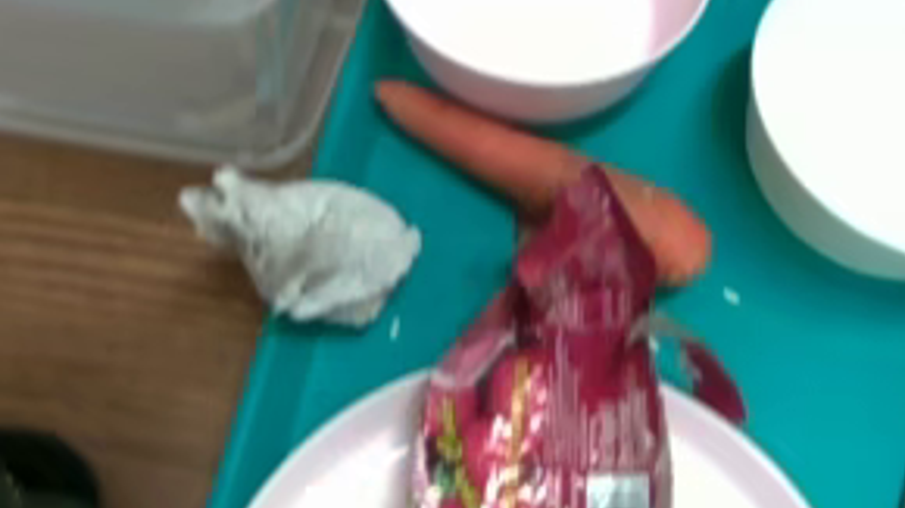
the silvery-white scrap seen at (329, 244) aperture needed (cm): 4.0
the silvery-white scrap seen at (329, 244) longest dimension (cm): 6.2
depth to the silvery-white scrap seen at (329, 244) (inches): 11.7
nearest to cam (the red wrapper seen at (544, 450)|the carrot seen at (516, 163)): red wrapper
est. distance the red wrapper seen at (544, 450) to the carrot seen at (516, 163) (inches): 3.9
